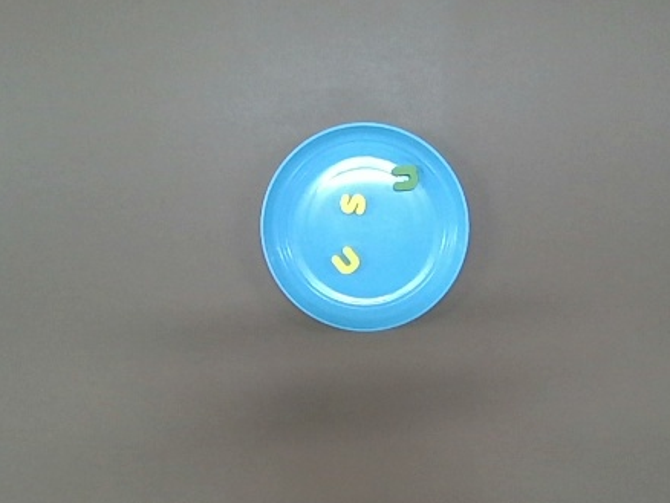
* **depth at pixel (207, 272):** 60.3 centimeters
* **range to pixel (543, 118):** 57.4 centimeters
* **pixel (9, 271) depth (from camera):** 61.1 centimeters
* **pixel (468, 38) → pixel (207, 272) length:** 34.0 centimeters
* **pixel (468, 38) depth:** 57.0 centimeters
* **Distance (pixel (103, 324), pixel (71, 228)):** 10.1 centimeters
